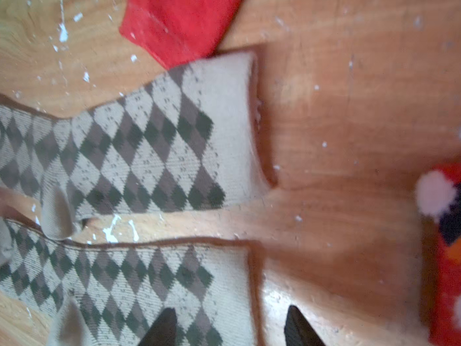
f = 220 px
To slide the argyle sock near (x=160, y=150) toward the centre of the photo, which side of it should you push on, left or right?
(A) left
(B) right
(A) left

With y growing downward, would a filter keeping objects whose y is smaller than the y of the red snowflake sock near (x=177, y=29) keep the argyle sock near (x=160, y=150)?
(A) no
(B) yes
(A) no

